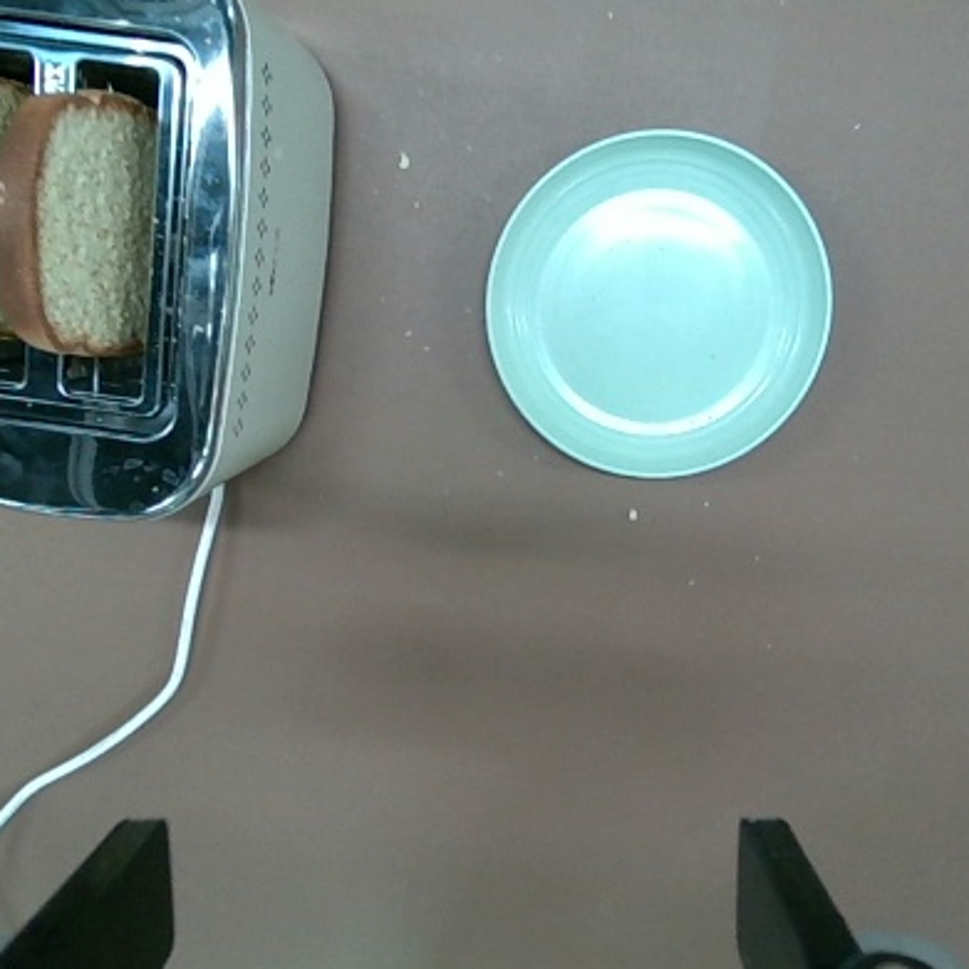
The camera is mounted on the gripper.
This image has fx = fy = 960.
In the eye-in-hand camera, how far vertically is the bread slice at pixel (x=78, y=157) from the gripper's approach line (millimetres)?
167 up
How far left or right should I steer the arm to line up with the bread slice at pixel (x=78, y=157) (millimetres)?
161 left
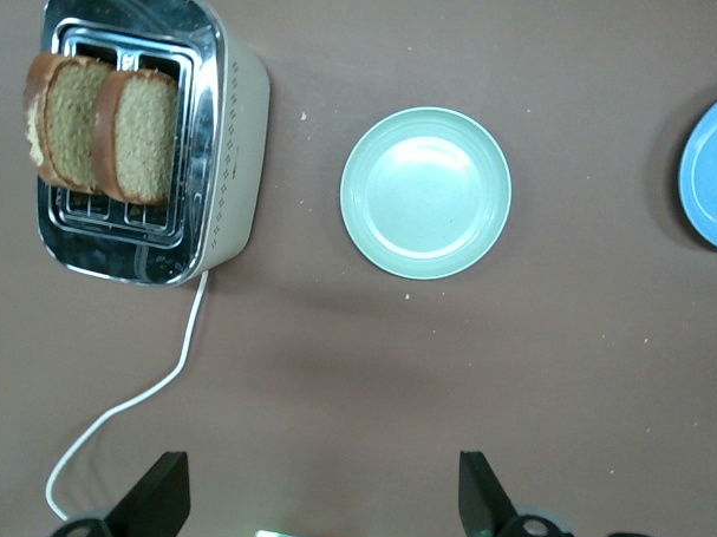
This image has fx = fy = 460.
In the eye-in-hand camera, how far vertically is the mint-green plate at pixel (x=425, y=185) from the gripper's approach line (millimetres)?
151 up
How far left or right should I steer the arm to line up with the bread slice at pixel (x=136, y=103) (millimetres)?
158 left
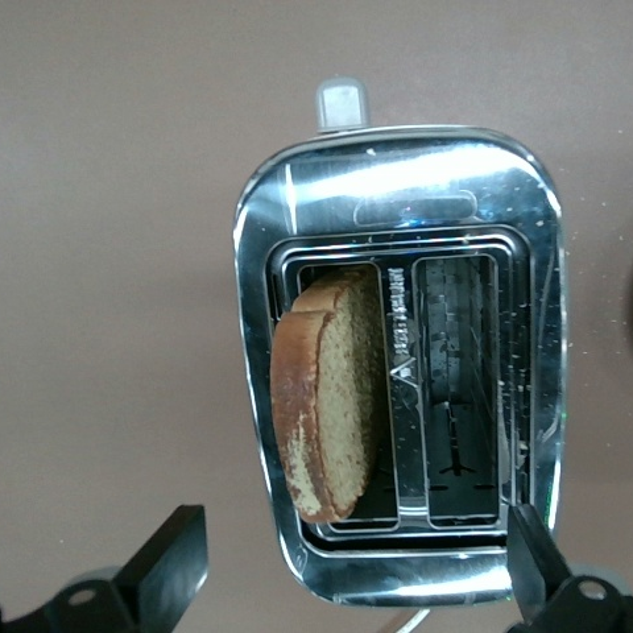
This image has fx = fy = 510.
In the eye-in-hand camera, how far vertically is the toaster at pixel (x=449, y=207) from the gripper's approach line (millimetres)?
106 up
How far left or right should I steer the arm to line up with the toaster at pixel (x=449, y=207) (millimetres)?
35 right
